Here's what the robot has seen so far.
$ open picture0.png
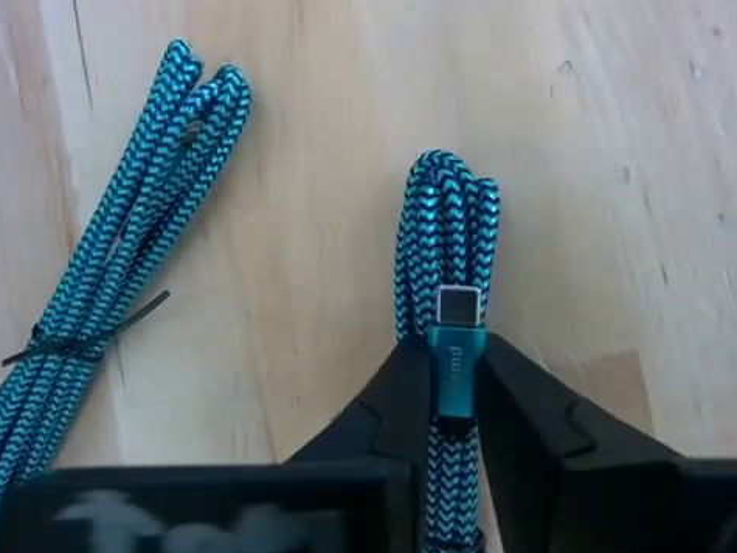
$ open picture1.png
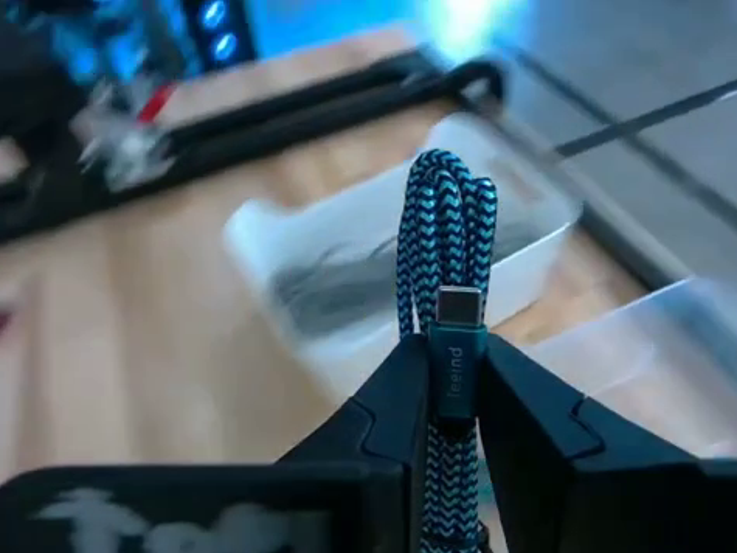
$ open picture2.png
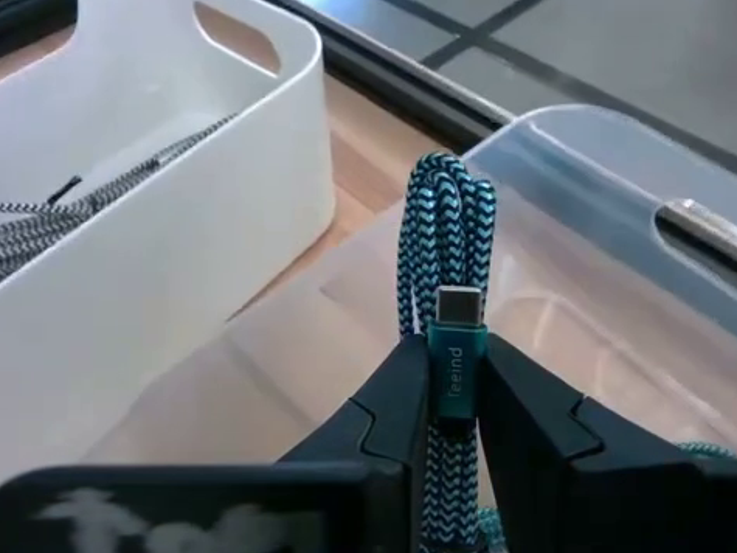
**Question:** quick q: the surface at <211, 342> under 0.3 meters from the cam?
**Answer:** yes

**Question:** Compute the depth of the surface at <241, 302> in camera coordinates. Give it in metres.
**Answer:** 0.21 meters

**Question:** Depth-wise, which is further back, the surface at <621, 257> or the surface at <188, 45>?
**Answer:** the surface at <188, 45>

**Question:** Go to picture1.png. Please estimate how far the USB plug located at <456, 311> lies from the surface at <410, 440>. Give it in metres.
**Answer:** 0.03 meters

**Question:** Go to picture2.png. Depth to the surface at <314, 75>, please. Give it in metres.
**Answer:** 0.16 meters

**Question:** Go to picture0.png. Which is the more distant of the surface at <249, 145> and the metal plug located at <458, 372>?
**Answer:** the surface at <249, 145>

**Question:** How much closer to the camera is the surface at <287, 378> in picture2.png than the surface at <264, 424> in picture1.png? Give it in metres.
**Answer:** 0.13 meters

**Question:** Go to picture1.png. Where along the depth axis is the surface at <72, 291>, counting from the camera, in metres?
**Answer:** 0.41 meters

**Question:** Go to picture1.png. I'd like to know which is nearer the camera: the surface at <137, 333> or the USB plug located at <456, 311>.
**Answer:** the USB plug located at <456, 311>

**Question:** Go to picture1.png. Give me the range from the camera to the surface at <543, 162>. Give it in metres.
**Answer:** 0.44 meters

